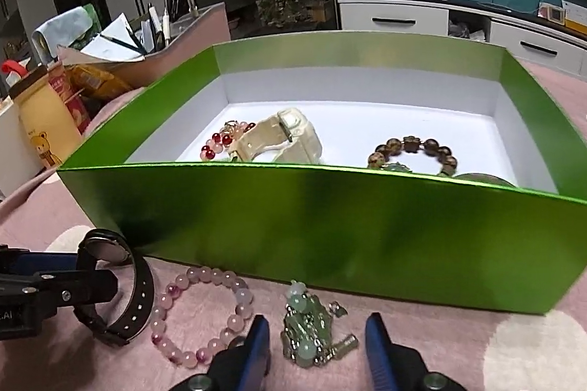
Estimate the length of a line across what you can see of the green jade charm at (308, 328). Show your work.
True span ≈ 3.2 cm
Edge pixels: (284, 315), (348, 351)
Span in the image = √((348 - 284)² + (351 - 315)²) = 73 px
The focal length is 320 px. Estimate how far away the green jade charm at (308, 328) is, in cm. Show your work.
Depth = focal length × true span / span in the image = 320 × 3.2 / 73 = 14.0 cm
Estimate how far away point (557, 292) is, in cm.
11.0
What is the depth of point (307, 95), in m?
0.283
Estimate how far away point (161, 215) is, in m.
0.139
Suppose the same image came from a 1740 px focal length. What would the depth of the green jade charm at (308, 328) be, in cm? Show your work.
Depth = focal length × true span / span in the image = 1740 × 3.2 / 73 = 76.3 cm
